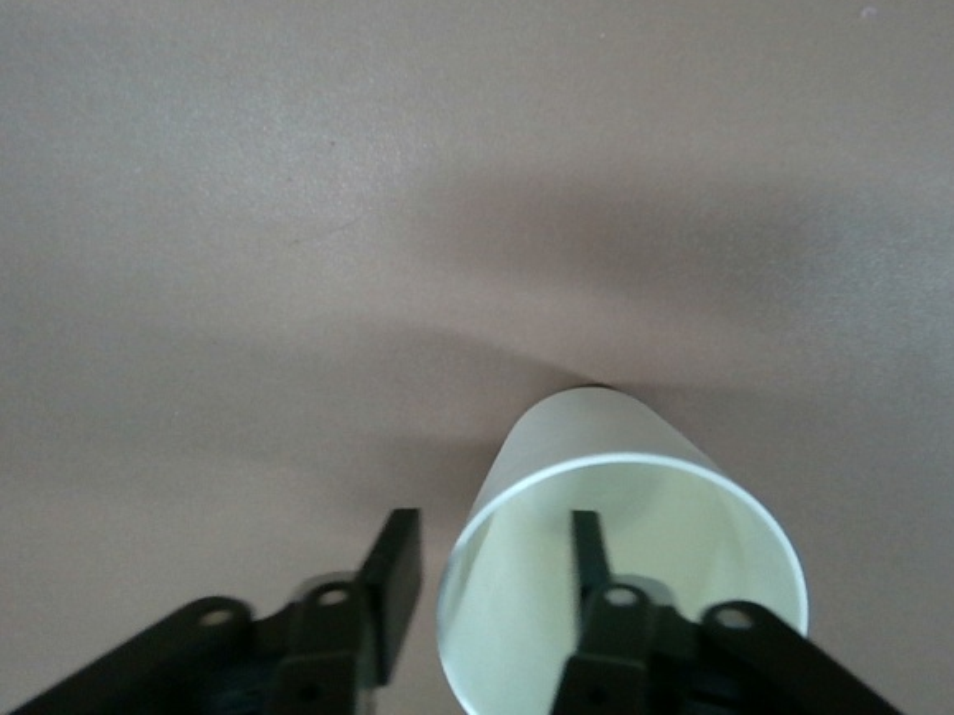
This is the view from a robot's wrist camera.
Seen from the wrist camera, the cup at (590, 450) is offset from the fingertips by 2.2 cm to the right.
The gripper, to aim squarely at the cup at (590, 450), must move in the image up.
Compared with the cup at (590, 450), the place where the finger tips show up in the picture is lower.
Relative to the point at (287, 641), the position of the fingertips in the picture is higher.
